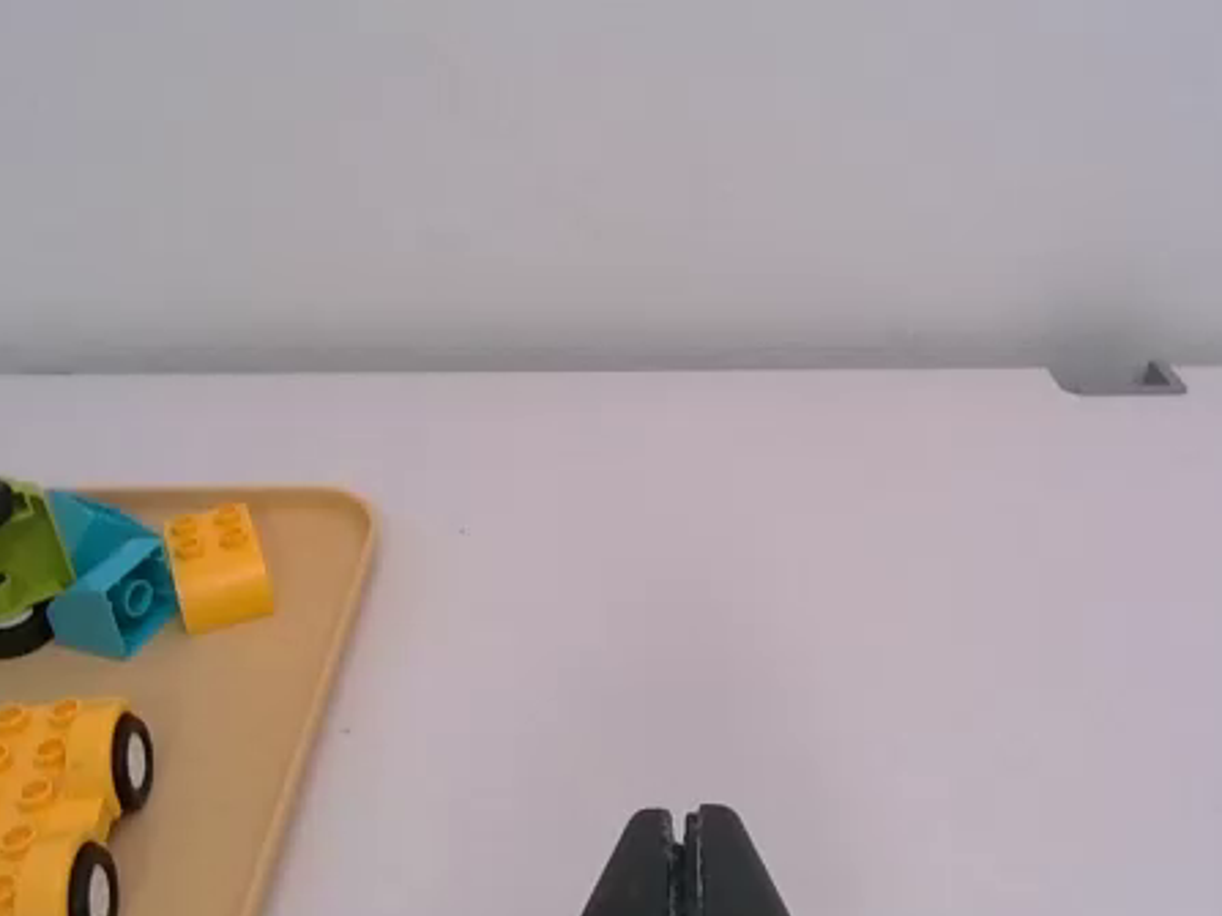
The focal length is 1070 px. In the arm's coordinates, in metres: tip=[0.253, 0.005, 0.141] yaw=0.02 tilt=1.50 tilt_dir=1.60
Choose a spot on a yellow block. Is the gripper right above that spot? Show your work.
Yellow block: pixel (217, 570)
Spot straight below the gripper: below the picture
Gap right in the picture ~ -0.166 m
Gap up in the picture ~ 0.252 m
Picture right, in the arm's axes = (cos(yaw), sin(yaw)) = (cos(0.02), sin(0.02)) = (1.000, 0.020)
Picture up, in the arm's axes = (-sin(yaw), cos(yaw)) = (-0.020, 1.000)
Move = gap right * picture right + gap up * picture up = -0.166 * (1.000, 0.020) + 0.252 * (-0.020, 1.000) = (-0.171, 0.249) m
New position = tip + move = (0.253, 0.005) + (-0.171, 0.249) = (0.082, 0.254) m
Length of the move = sqrt((-0.171)**2 + 0.249**2) = 0.302 m
Lined up (within 0.02 m)? 0.302 >= 0.02, so no
